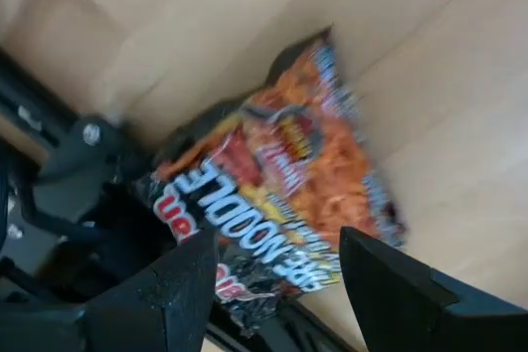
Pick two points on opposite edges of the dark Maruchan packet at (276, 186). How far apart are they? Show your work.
Actual size ~ 10.7 cm
Edge pixels: (226, 100), (333, 282)
Size in the image = sqrt((333 - 226)**2 + (282 - 100)**2) = 211 px
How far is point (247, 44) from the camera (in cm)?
15.5
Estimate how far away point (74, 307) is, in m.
0.04
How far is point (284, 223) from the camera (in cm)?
14.7
